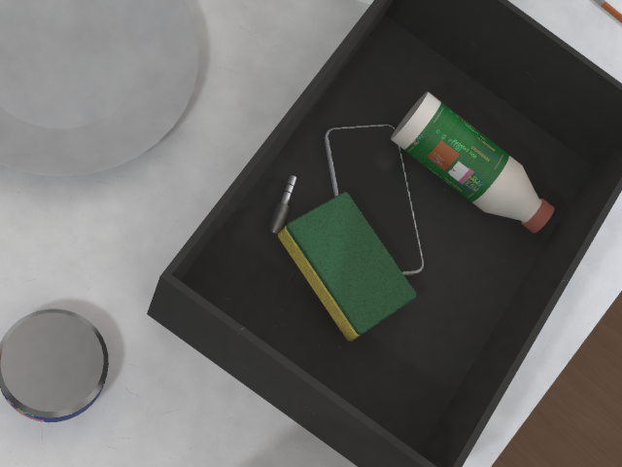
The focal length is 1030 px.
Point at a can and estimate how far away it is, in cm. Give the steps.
Position in the image: (52, 365)
Opposite edges: (54, 309), (54, 421)
Size in pixels = 421 − 309 = 112 px
True size ≈ 8.6 cm
Distance from the camera = focal length × true size ÷ size in pixels = 1030 × 8.6 ÷ 112 = 79.1 cm
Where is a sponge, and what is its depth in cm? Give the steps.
Position in the image: (347, 265)
Opposite edges: (310, 211), (383, 318)
Size in pixels = √((383 − 310)² + (318 − 211)²) = 130 px
True size ≈ 10.9 cm
Distance from the camera = focal length × true size ÷ size in pixels = 1030 × 10.9 ÷ 130 = 86.4 cm
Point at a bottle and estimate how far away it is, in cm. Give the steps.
Position in the image: (470, 162)
Opposite edges: (407, 114), (546, 222)
Size in pixels = √((546 − 407)² + (222 − 114)²) = 176 px
True size ≈ 15.9 cm
Distance from the camera = focal length × true size ÷ size in pixels = 1030 × 15.9 ÷ 176 = 93.1 cm
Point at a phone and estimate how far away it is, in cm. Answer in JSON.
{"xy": [376, 188], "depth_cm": 92.6}
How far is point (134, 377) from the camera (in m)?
0.836
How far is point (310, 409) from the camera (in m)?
0.797
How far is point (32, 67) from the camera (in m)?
0.893
